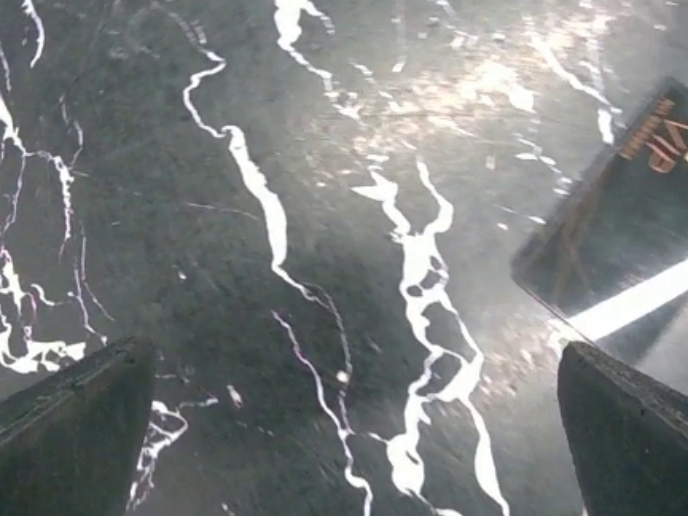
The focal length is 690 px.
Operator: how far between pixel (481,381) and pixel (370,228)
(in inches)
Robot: 2.6 in.
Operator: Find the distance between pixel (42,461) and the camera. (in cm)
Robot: 10.1 cm.
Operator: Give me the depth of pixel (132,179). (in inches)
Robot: 9.1 in.
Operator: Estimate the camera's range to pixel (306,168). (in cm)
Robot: 23.2 cm.
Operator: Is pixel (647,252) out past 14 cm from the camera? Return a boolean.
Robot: True
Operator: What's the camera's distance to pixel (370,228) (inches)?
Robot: 9.2 in.
